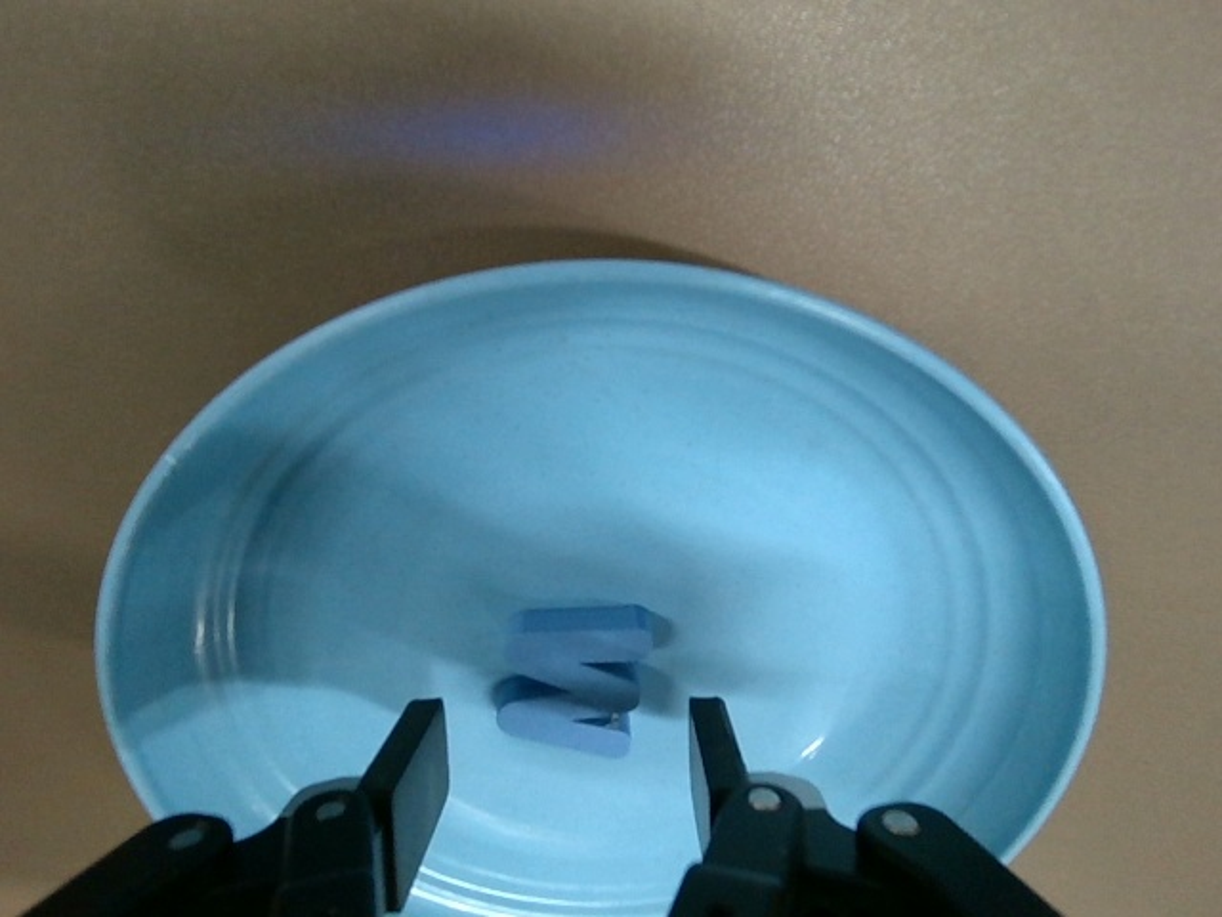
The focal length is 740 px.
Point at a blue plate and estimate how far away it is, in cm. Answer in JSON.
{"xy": [289, 495], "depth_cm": 14.1}
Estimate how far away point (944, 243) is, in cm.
12.9
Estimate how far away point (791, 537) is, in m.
0.152
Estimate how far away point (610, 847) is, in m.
0.194
